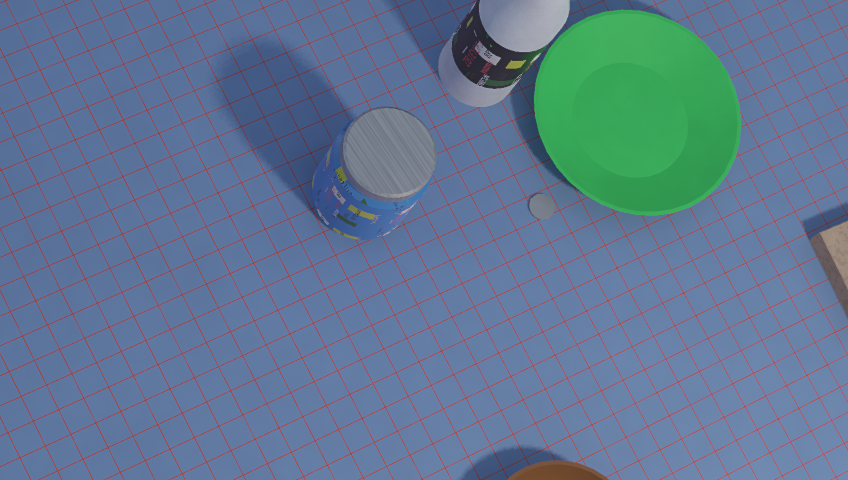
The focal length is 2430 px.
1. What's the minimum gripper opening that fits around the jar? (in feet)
about 0.2 ft
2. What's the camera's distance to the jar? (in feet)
about 5.5 ft
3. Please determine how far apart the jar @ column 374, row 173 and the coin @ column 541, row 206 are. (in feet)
about 0.6 ft
